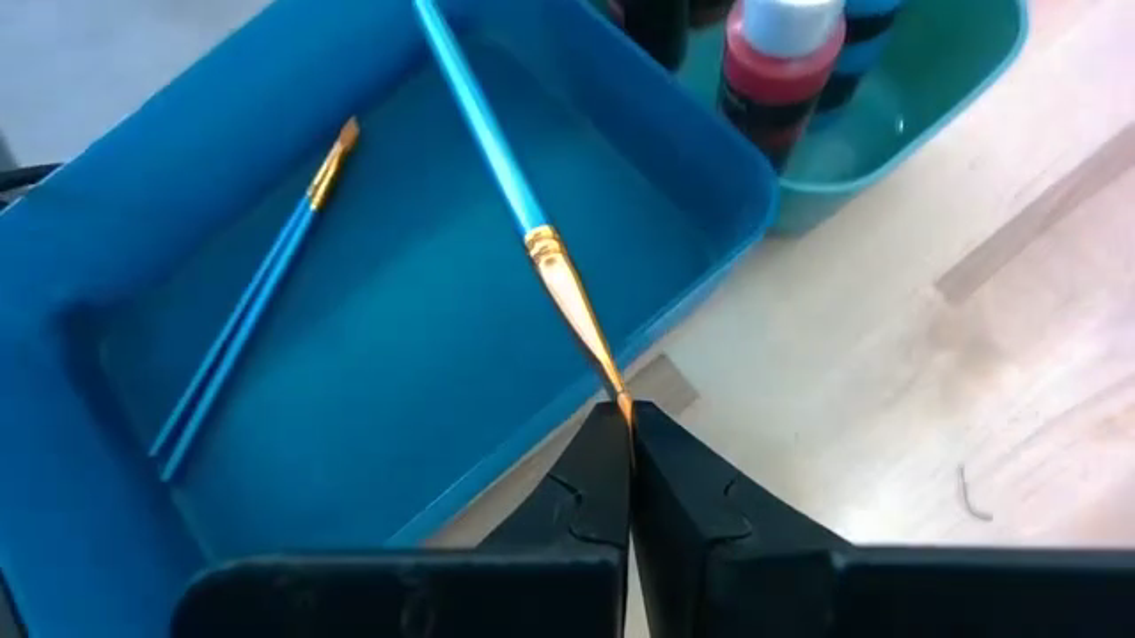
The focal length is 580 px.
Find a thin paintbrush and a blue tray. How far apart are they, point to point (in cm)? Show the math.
Thin paintbrush: at (215, 369), depth ≈ 25.1 cm
Blue tray: at (412, 374), depth ≈ 24.0 cm
Gap across the image ≈ 9.0 cm
Depth gap = 25.1 - 24.0 = 1.1 cm
Straight-line distance = √(gap across the image² + depth gap²) = √(9.0² + 1.1²) = 9.1 cm
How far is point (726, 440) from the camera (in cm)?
21.9
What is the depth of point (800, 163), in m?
0.235
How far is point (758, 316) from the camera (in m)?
0.229
